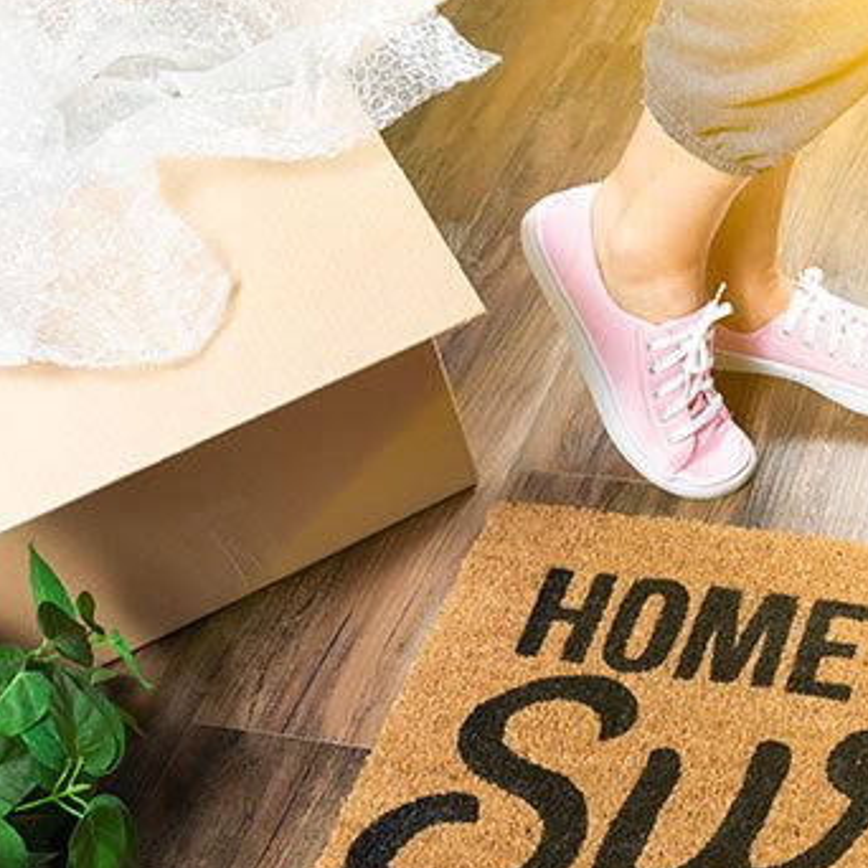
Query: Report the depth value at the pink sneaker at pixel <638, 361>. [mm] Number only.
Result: 1945
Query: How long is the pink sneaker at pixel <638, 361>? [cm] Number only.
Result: 24.9
